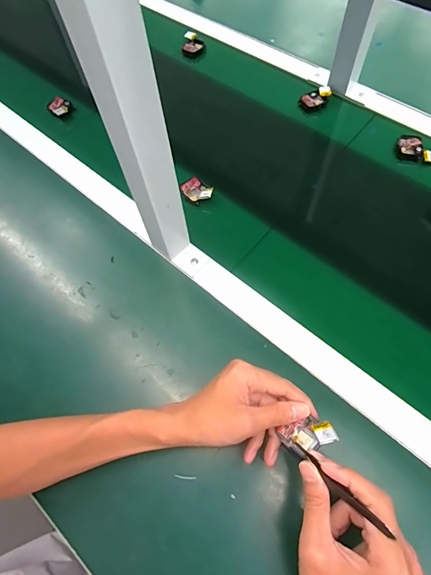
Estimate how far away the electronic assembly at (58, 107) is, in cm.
62.5
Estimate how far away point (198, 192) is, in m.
0.518
